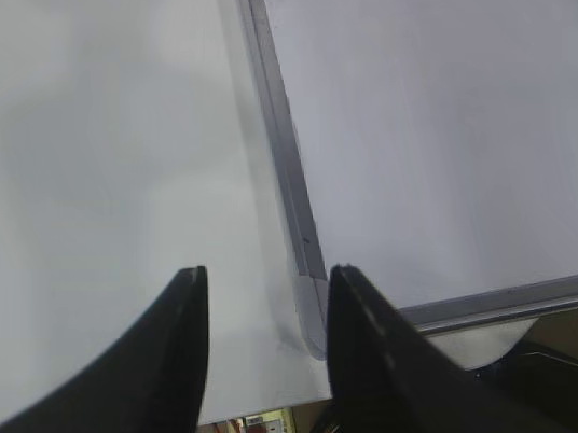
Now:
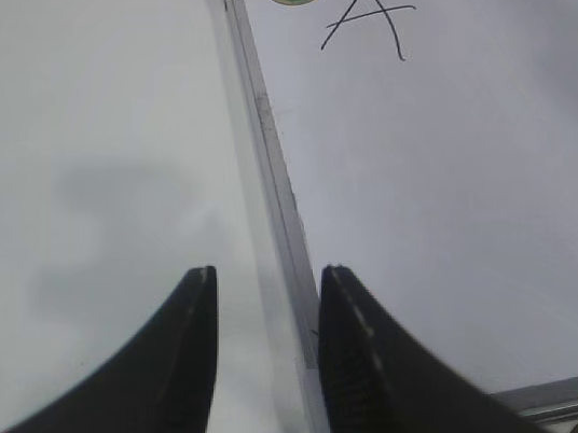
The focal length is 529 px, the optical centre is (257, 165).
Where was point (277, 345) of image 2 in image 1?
[271, 250]
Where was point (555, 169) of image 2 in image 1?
[556, 72]
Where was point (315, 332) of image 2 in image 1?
[307, 240]
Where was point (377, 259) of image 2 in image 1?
[370, 167]
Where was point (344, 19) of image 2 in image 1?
out of view
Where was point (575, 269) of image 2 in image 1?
[559, 178]
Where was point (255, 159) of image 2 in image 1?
[246, 56]
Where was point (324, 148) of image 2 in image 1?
[319, 45]
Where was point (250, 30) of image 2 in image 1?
out of view
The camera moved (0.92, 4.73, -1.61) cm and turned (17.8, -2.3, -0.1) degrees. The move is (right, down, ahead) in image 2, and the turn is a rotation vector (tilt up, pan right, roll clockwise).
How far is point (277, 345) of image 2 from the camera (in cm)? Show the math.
Match in image 1: (271, 250)
Lens distortion: small
Without the rotation = (271, 250) rotated by (-17.8, 2.3, 0.1) degrees = (295, 434)
Parallax in y = 434 - 345 = 89 px
Pixels from centre = 434 - 165 = 269 px
Depth = (focal length * move down - pixels from centre * move ahead) / parallax = (529 * 4.73 - 269 * (-1.61)) / 89 = (2502.17 - (-433.09)) / 89 = 2935.26 / 89 = 33.0 cm
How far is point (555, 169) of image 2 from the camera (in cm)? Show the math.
Match in image 1: (556, 72)
Lens distortion: small
Without the rotation = (556, 72) rotated by (-17.8, 2.3, 0.1) degrees = (583, 238)
Parallax in y = 238 - 169 = 69 px
Pixels from centre = 238 - 165 = 73 px
Depth = (focal length * move down - pixels from centre * move ahead) / parallax = (529 * 4.73 - 73 * (-1.61)) / 69 = (2502.17 - (-117.53)) / 69 = 2619.7 / 69 = 38.0 cm
